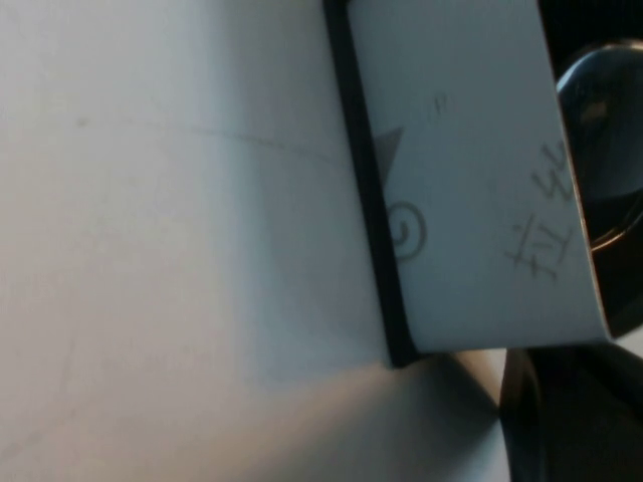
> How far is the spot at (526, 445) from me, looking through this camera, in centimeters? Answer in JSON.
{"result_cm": 9.4}
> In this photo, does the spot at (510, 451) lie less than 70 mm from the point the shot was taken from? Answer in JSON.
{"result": false}
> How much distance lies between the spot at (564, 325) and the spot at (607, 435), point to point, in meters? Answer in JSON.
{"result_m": 0.028}
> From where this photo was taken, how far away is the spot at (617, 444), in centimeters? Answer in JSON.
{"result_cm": 7.5}
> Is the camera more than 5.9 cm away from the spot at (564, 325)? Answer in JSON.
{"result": true}
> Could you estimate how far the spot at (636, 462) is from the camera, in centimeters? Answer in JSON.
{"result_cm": 7.0}
